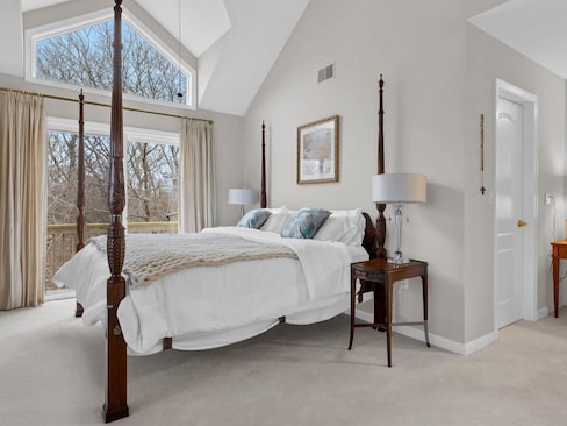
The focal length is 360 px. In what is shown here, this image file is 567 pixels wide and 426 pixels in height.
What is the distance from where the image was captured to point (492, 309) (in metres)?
2.93

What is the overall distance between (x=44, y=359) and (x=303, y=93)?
3.63 metres

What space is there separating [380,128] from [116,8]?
2.14 meters

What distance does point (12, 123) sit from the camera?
12.6 ft

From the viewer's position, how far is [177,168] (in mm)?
5143

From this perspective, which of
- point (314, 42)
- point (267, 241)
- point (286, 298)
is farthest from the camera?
point (314, 42)

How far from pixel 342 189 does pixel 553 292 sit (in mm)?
2369

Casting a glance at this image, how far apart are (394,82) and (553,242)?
2286 mm

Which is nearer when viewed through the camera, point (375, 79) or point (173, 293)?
point (173, 293)

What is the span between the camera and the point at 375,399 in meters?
2.06

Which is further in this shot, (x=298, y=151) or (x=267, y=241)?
(x=298, y=151)

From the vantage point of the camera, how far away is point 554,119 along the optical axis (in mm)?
3675

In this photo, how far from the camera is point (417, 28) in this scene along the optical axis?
299 cm

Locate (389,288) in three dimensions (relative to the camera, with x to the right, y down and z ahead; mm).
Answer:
(755, 529, 2527)

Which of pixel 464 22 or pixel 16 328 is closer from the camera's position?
pixel 464 22

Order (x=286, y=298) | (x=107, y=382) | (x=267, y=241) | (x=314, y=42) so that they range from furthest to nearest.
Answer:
(x=314, y=42) → (x=267, y=241) → (x=286, y=298) → (x=107, y=382)

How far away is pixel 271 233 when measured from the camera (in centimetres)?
384

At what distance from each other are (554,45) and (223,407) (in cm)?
380

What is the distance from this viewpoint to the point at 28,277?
395cm

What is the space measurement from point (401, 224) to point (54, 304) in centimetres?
383

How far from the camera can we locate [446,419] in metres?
1.86

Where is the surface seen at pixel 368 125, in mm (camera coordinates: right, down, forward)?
(837, -858, 3453)

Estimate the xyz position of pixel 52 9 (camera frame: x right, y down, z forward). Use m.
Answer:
(-2.72, -2.40, 4.22)
